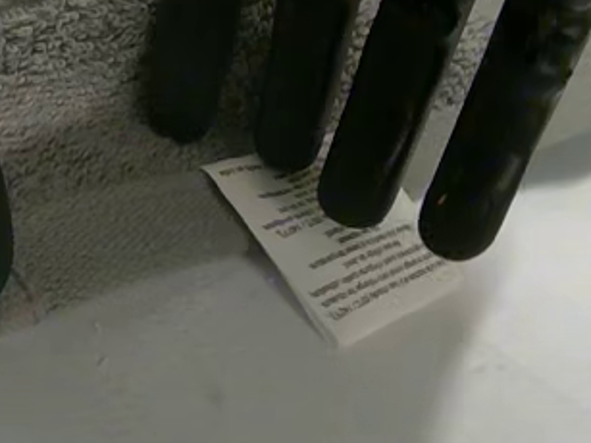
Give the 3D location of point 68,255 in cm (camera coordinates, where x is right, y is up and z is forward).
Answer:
(-3.8, -0.6, 12.2)

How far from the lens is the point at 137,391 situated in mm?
108

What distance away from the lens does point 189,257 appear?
13.4cm

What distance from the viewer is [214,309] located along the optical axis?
127 mm

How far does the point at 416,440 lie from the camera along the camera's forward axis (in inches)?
4.93

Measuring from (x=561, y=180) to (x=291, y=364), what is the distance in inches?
5.29

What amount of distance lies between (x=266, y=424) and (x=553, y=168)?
152 mm

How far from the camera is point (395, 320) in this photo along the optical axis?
0.146m

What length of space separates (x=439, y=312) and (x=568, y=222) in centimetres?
7.3

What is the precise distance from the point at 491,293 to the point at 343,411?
0.057 meters

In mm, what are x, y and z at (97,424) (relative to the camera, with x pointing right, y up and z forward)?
(-27, -28, 101)

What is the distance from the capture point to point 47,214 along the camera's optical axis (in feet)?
0.420

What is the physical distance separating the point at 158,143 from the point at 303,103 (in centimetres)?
3.0

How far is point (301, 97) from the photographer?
0.150m

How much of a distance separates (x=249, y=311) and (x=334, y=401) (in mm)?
21

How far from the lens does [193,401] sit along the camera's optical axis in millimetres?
111

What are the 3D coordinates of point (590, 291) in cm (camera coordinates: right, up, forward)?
(6.8, -1.7, 18.5)

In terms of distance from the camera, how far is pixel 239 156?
0.163m
